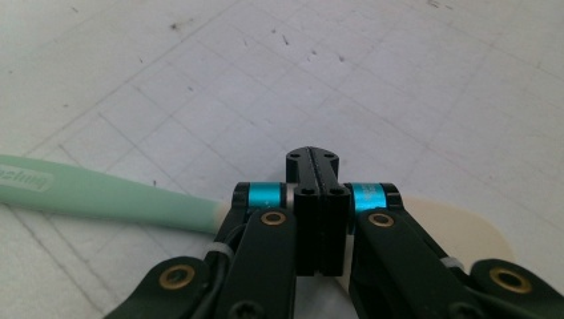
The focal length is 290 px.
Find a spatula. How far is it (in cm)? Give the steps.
Pixel: (100, 193)
Edge pixels: (106, 218), (113, 177)
Size in the image = sqrt((113 - 106)^2 + (218 - 177)^2) = 42 px
Real size: about 1.4 cm
Depth = focal length * real size / size in the image = 290 * 1.4 / 42 = 9.7 cm
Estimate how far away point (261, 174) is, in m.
0.116
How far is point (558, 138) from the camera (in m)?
0.127
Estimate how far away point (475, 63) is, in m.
0.147
